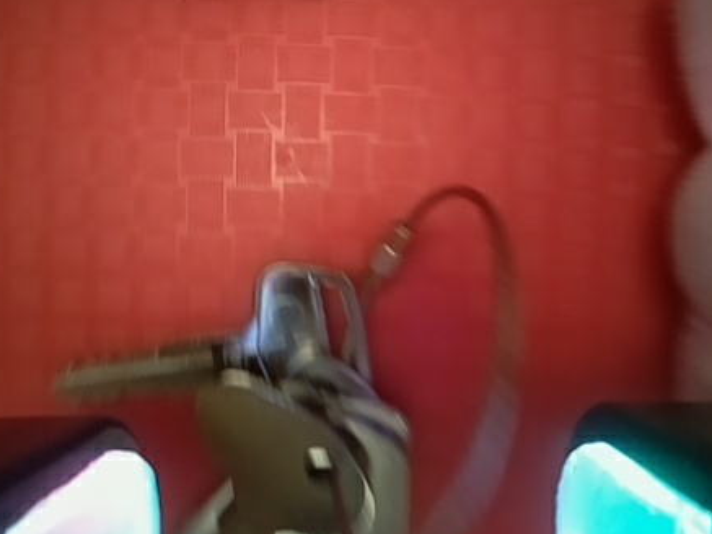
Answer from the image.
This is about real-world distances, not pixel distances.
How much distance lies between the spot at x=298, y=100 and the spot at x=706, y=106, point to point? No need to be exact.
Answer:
7 centimetres
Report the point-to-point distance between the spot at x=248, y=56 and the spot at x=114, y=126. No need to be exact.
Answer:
3 centimetres
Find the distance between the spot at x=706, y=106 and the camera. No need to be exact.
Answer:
9 centimetres
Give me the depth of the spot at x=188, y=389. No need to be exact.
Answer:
10 centimetres
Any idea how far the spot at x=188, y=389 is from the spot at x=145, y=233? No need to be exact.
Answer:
3 centimetres
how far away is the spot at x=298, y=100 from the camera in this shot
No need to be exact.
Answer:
9 centimetres
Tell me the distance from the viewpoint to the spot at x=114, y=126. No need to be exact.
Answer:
9 centimetres
